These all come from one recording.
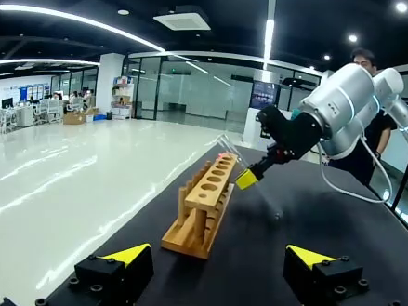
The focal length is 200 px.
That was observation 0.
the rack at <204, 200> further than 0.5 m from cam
no
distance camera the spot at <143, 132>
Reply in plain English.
In camera coordinates, the spot at <143, 132> has a depth of 4.68 m.
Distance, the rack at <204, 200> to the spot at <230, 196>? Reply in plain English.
The vector from the rack at <204, 200> to the spot at <230, 196> has a length of 0.21 m.
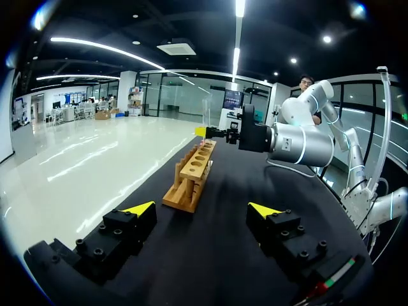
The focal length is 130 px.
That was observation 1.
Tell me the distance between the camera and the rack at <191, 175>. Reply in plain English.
The photo places the rack at <191, 175> at a depth of 0.22 m.
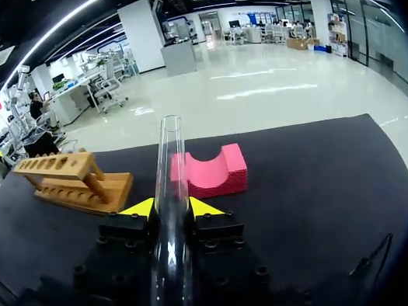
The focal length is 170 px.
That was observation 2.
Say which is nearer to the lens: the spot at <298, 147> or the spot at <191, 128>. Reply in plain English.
Looking at the spot at <298, 147> and the spot at <191, 128>, the camera sits closer to the spot at <298, 147>.
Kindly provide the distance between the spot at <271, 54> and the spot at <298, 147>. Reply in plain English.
A string stretched from the spot at <271, 54> to the spot at <298, 147> would measure 4.80 m.
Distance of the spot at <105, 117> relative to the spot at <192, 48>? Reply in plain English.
Measured in 3D, the distance from the spot at <192, 48> to the spot at <105, 117> is 2.47 m.
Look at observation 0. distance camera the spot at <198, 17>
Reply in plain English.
The distance between the lens and the spot at <198, 17> is 3.11 m.
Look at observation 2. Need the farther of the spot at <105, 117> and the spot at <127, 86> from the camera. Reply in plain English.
Between the spot at <105, 117> and the spot at <127, 86>, the one lying at greater depth is the spot at <127, 86>.
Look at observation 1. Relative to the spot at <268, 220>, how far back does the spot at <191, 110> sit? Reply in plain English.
Relative to the camera, the spot at <191, 110> is deeper than the spot at <268, 220> by 5.57 m.
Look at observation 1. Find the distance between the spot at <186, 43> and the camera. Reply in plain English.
Relative to the camera, the spot at <186, 43> sits at a depth of 2.58 m.
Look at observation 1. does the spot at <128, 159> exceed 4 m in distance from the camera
no
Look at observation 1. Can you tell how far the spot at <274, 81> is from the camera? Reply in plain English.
The distance between the lens and the spot at <274, 81> is 4.24 m.
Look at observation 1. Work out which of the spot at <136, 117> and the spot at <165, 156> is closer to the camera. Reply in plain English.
Out of the spot at <136, 117> and the spot at <165, 156>, closest to the camera is the spot at <165, 156>.
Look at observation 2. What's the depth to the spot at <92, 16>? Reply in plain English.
The depth of the spot at <92, 16> is 2.69 m.
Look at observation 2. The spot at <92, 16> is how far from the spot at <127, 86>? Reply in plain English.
distance from the spot at <127, 86> to the spot at <92, 16> is roughly 2.79 m
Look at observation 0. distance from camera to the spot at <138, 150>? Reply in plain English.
In camera coordinates, the spot at <138, 150> has a depth of 3.41 m.
